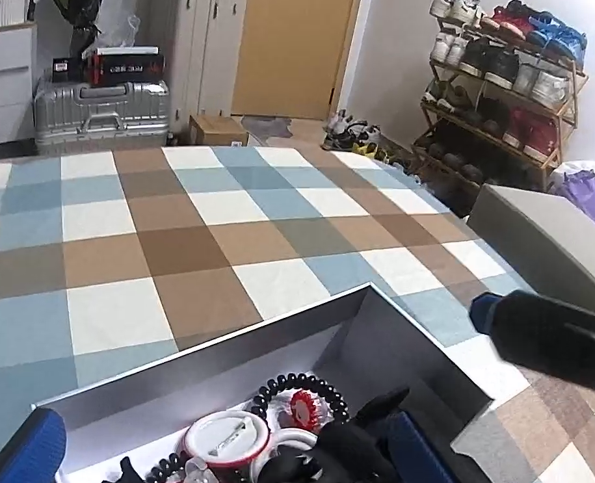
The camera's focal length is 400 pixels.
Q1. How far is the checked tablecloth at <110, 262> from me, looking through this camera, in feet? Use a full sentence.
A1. The checked tablecloth at <110, 262> lies at roughly 0.9ft from the camera.

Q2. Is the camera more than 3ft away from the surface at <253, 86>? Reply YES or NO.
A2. YES.

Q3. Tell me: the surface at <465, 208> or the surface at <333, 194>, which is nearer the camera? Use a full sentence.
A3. Measured from the camera, the closer of the surface at <465, 208> and the surface at <333, 194> is the surface at <333, 194>.

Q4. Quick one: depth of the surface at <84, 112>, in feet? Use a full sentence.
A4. The surface at <84, 112> appears at a camera distance of 3.8ft.

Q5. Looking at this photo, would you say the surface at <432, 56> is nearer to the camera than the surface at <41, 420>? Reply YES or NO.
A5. NO.

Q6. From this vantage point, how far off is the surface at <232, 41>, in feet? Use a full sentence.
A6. The depth of the surface at <232, 41> is 4.9ft.

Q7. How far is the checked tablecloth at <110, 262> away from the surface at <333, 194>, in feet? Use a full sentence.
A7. The direct distance between the checked tablecloth at <110, 262> and the surface at <333, 194> works out to 0.9ft.

